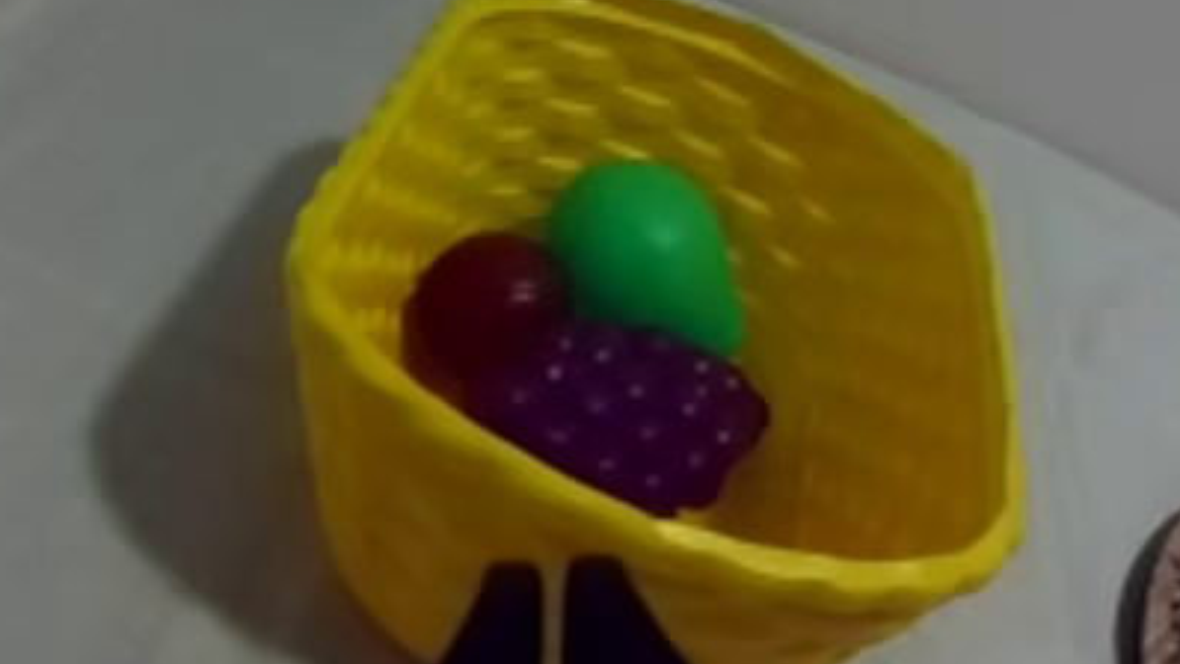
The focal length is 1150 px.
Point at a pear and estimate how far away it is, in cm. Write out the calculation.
Pixel: (647, 250)
Edges: (550, 216), (734, 273)
Size in pixels = sqrt((734 - 550)**2 + (273 - 216)**2) = 193 px
Real size ~ 6.3 cm
Depth = focal length * real size / size in pixels = 1150 * 6.3 / 193 = 37.5 cm
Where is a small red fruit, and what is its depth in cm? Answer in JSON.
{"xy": [481, 297], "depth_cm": 33.7}
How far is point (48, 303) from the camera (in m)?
0.35
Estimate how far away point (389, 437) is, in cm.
22.3
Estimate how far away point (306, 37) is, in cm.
49.7
